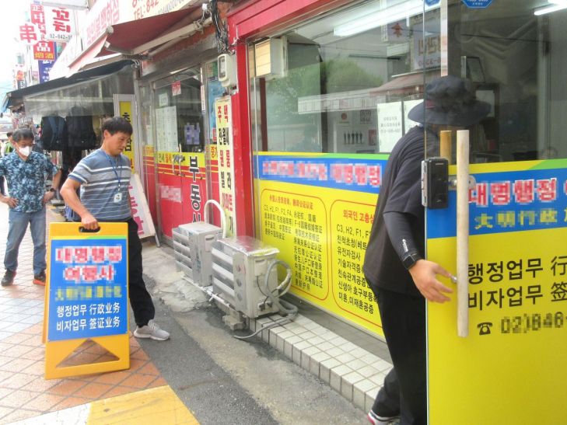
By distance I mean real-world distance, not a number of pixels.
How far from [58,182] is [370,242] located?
198 inches

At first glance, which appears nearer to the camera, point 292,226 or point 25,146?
point 292,226

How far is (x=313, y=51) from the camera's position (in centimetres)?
444

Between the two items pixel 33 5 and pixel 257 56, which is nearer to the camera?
pixel 257 56

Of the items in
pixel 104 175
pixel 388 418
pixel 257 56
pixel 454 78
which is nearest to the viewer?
pixel 454 78

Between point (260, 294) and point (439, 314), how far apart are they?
2.40 m

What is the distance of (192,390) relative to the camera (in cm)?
349

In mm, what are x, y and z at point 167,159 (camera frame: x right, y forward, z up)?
(-1767, 7598, 807)

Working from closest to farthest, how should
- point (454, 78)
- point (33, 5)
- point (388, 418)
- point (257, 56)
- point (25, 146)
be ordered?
point (454, 78), point (388, 418), point (257, 56), point (25, 146), point (33, 5)

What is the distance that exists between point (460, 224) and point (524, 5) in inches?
50.8

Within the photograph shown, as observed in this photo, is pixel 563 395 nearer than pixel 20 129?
Yes

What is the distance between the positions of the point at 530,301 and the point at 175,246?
4397 mm

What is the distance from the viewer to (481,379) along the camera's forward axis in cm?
210

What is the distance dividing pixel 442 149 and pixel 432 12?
558 millimetres

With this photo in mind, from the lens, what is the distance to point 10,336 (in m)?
4.53

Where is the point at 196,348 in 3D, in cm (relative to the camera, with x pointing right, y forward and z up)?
(-73, 419, -114)

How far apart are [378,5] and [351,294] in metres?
2.18

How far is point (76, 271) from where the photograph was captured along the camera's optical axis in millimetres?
3734

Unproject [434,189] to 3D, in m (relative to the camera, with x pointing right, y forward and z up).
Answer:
(0.59, 1.95, 0.09)

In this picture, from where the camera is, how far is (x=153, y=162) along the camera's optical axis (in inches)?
320

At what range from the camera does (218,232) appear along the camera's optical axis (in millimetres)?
5289

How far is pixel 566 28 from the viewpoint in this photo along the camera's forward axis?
258 cm

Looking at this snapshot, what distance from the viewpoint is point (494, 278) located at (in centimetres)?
206
